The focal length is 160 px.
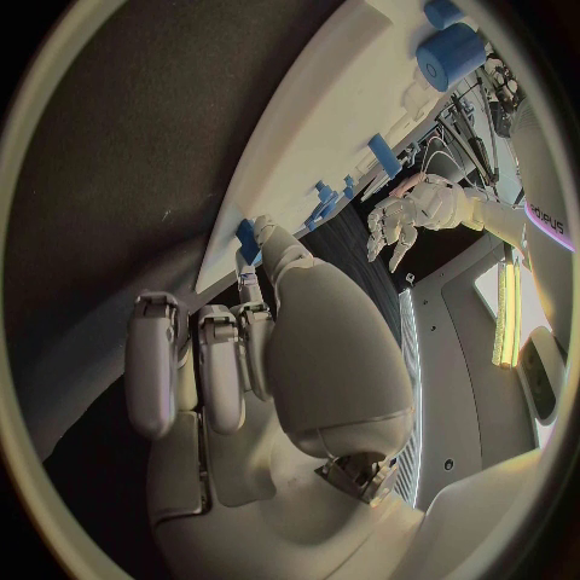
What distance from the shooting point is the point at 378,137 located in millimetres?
111

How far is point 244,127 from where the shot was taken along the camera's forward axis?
0.060 m

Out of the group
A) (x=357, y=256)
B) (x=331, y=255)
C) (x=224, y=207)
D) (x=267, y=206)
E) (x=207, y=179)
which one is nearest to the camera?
(x=207, y=179)

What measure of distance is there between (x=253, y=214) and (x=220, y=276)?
107mm

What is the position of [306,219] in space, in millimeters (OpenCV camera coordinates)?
(37, -103, 285)

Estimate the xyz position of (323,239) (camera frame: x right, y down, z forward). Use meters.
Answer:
(0.352, -0.377, 1.478)

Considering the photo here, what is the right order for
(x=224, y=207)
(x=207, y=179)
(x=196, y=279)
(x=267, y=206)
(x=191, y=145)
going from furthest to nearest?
(x=196, y=279) > (x=267, y=206) > (x=224, y=207) > (x=207, y=179) > (x=191, y=145)

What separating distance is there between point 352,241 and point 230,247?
2040mm

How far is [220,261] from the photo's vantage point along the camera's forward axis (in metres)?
0.157

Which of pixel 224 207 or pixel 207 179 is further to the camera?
pixel 224 207

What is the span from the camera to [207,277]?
16.1 cm

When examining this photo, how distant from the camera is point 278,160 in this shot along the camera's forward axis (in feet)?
0.245

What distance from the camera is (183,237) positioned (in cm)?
8.8

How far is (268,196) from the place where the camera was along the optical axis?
0.107 m

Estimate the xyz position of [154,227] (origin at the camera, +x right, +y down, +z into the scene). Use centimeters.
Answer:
(-6.6, -2.5, 6.3)

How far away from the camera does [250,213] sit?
11.3 centimetres

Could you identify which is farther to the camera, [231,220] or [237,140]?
[231,220]

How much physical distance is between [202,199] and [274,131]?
4.9cm

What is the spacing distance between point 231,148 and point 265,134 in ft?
0.056

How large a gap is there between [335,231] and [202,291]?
5.712 feet

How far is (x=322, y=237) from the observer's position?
58.29 inches

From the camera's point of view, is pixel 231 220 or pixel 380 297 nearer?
pixel 231 220
